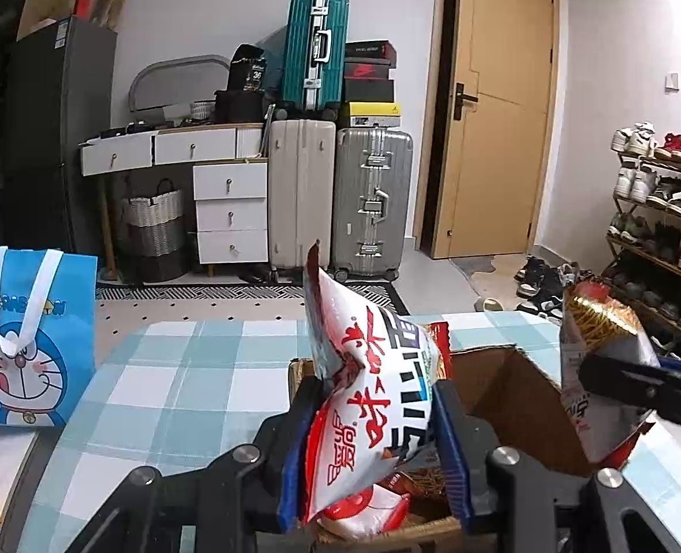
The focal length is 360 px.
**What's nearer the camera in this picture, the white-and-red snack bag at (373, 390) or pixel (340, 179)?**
The white-and-red snack bag at (373, 390) is nearer the lens.

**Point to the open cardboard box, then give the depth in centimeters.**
(503, 390), 37.2 centimeters

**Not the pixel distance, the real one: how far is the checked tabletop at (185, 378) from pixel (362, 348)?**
That's roughly 48.4 centimeters.

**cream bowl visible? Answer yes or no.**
No.

